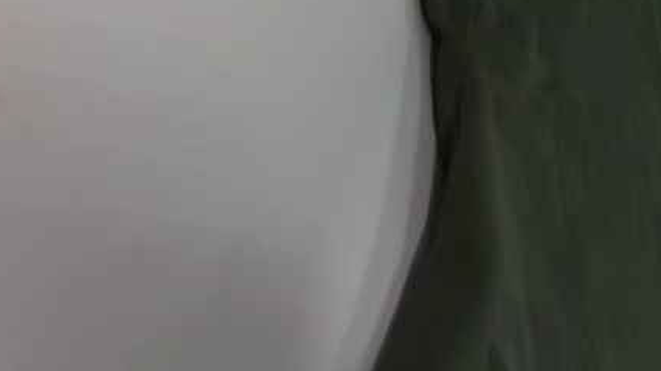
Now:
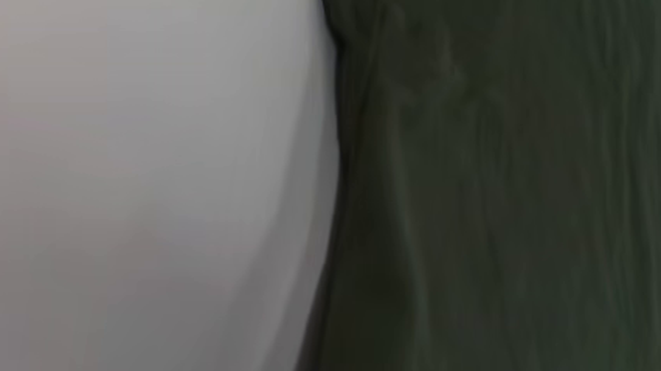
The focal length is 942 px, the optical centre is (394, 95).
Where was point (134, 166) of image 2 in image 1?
[265, 146]
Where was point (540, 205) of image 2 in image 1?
[615, 198]
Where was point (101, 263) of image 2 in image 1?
[240, 233]
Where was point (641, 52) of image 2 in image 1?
out of view
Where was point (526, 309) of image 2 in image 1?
[603, 297]
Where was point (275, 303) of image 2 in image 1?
[383, 278]
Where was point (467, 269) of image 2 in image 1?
[550, 256]
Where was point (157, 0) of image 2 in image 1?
out of view
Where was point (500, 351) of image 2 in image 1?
[579, 336]
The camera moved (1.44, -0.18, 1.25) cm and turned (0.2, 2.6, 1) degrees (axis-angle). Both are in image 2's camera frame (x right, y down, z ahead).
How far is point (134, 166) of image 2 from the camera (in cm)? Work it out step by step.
Match in image 1: (265, 146)
Lens distortion: small
Without the rotation = (265, 146) rotated by (-0.2, -2.6, -1) degrees = (222, 152)
Disparity in x = 222 − 134 = 88 px
Pixels from centre = 222 − 394 = -172 px
Depth = (focal length × move right − pixels from centre × move ahead) / disparity = (942 × 1.44 − (-172) × 1.25) / 88 = (1356.48 − (-215)) / 88 = 1571.48 / 88 = 17.9 cm
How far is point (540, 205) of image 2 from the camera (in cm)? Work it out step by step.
Match in image 1: (615, 198)
Lens distortion: small
Without the rotation = (615, 198) rotated by (-0.2, -2.6, -1) degrees = (572, 197)
Disparity in x = 572 − 540 = 32 px
Pixels from centre = 572 − 394 = 178 px
Depth = (focal length × move right − pixels from centre × move ahead) / disparity = (942 × 1.44 − 178 × 1.25) / 32 = (1356.48 − 222.5) / 32 = 1133.98 / 32 = 35.4 cm
